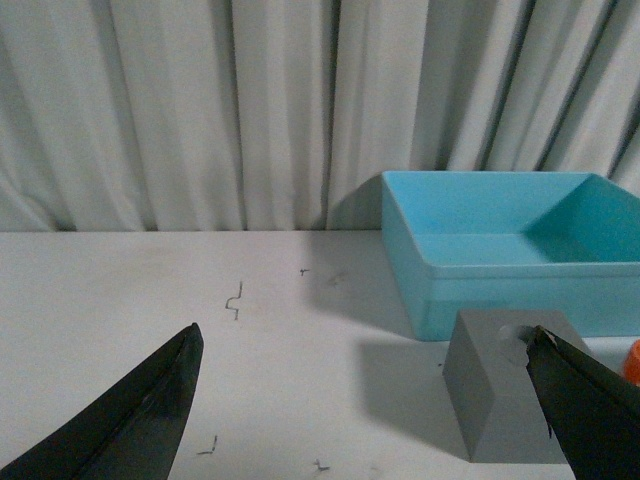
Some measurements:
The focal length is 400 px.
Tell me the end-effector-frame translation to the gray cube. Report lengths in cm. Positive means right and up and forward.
[+11.6, -17.8, +10.3]
